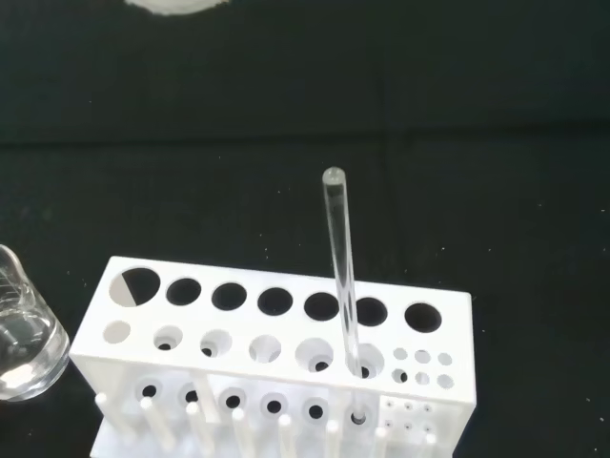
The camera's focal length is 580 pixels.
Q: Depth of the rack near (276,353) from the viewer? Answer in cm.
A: Depth: 34.1 cm.
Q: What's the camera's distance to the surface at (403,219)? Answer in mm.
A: The camera is 503 mm from the surface at (403,219).
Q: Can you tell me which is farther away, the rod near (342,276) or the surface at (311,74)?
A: That's the surface at (311,74).
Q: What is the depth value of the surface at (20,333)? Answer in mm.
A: Roughly 374 mm.
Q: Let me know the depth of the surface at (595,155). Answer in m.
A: The surface at (595,155) sits about 0.549 m away.
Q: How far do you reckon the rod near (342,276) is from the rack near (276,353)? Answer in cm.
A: Estimated: 12.0 cm.
